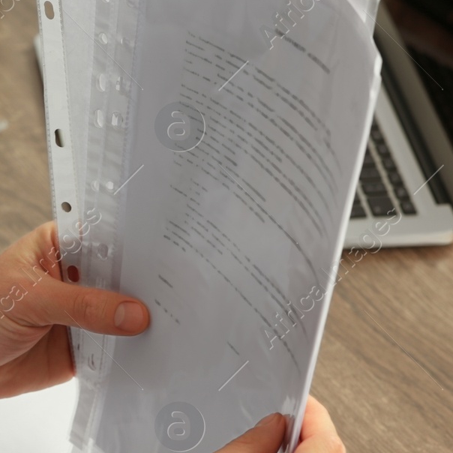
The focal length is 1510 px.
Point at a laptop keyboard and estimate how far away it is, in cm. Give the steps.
Position in the image: (381, 182)
Edge pixels: (375, 122), (384, 215)
Span in pixels = √((384 − 375)² + (215 − 122)²) = 93 px
Real span ≈ 6.2 cm
Depth = focal length × real span / span in pixels = 1510 × 6.2 / 93 = 100.7 cm
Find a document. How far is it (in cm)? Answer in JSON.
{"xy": [199, 175], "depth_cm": 71.1}
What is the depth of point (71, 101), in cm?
73.8
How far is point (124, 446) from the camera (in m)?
0.793
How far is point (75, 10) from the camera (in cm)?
71.4
